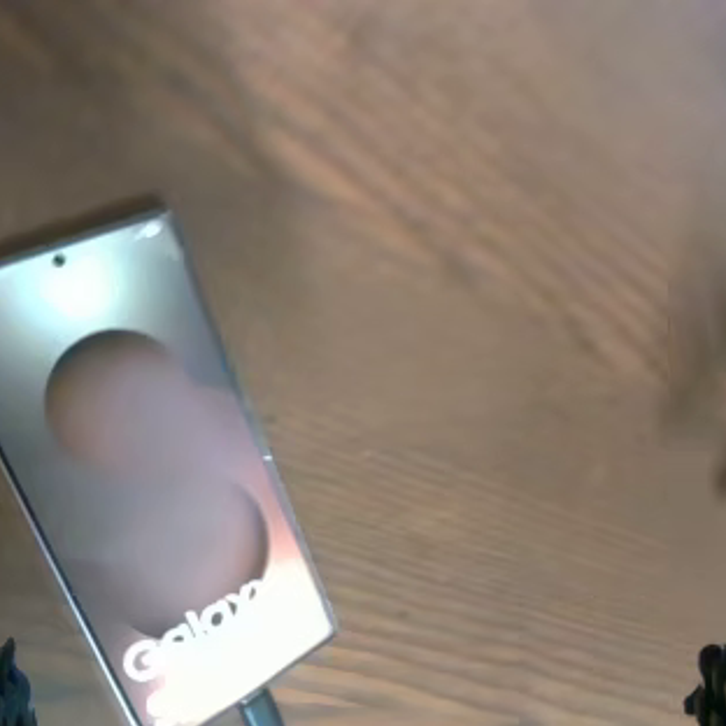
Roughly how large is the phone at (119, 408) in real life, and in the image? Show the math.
True size ≈ 16.1 cm
Opposite edges: (40, 249), (258, 689)
Size in pixels = √((258 − 40)² + (689 − 249)²) = 491 px
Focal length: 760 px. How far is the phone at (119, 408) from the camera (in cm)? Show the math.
Depth = focal length × true size ÷ size in pixels = 760 × 16.1 ÷ 491 = 24.9 cm
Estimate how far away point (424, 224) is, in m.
0.316
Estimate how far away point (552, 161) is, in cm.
36.2
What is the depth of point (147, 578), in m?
0.243
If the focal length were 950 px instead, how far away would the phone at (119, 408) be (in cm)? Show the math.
Depth = focal length × true size ÷ size in pixels = 950 × 16.1 ÷ 491 = 31.2 cm
